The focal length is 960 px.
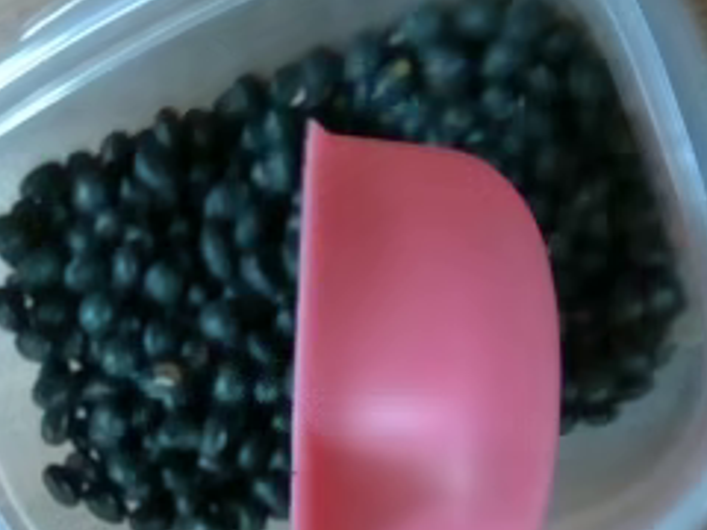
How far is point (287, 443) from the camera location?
20.2 cm

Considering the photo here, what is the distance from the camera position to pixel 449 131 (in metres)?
0.19

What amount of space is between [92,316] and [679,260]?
11.9cm

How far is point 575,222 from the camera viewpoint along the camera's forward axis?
181 mm

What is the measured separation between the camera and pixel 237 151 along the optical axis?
0.678ft

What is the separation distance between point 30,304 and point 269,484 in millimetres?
65

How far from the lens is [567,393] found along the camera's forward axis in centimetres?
18.3

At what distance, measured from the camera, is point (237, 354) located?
204 millimetres

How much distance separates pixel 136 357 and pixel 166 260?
2.2 cm

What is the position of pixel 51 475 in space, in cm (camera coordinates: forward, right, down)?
(20.2, -6.5, 4.6)

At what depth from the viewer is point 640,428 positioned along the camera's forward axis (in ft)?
0.61

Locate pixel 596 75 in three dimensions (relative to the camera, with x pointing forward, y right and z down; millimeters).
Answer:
(178, 44, -34)

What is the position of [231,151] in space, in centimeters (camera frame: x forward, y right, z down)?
(20.7, -2.7, -2.4)

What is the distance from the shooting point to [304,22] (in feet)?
0.59

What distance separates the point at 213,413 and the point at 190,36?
7.9 centimetres

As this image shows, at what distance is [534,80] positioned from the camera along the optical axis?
18.1 cm
